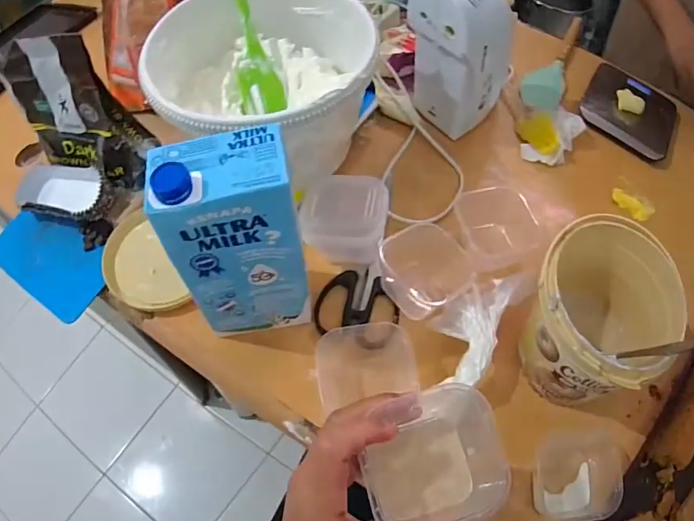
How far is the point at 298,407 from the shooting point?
1.362ft

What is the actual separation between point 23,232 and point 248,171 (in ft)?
1.311

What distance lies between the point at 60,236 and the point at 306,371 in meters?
0.339

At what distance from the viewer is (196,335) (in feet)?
1.470

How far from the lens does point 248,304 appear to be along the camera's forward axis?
403 mm

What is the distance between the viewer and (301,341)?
448 millimetres

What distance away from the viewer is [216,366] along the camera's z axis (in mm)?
435

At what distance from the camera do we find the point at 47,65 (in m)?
0.417

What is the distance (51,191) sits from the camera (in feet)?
1.780

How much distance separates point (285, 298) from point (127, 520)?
191.7 cm

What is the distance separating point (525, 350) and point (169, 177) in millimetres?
328

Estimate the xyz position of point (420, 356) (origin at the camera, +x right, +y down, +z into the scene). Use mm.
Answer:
(66, 83, 432)

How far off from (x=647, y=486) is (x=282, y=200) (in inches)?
15.77

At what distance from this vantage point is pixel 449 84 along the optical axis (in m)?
0.521

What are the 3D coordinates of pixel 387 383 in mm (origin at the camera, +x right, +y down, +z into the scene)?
(37, 106, 425)

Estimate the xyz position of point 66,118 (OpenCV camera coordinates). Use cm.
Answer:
(-30.2, -16.4, 46.8)

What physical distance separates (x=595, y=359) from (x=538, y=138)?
0.343 meters

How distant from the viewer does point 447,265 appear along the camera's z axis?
0.470 m
